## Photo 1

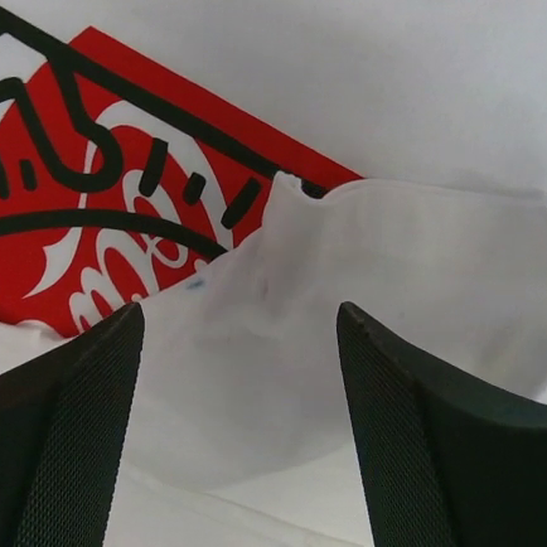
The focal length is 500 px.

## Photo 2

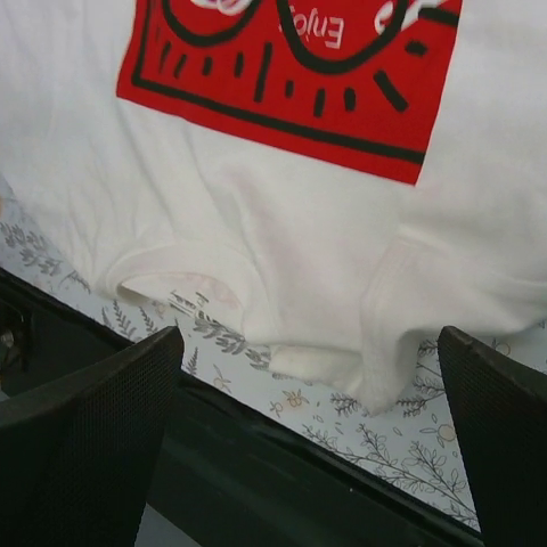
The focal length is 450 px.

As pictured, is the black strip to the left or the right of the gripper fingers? right
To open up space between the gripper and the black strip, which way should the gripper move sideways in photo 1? right
